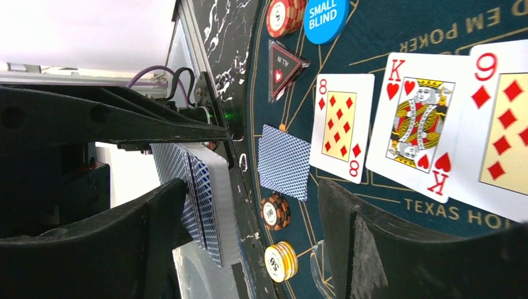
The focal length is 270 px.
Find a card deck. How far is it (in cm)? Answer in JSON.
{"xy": [490, 175], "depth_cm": 14.5}
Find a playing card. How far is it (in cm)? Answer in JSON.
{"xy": [344, 96], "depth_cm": 22.8}
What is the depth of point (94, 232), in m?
0.072
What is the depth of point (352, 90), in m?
0.219
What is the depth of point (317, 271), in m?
0.267
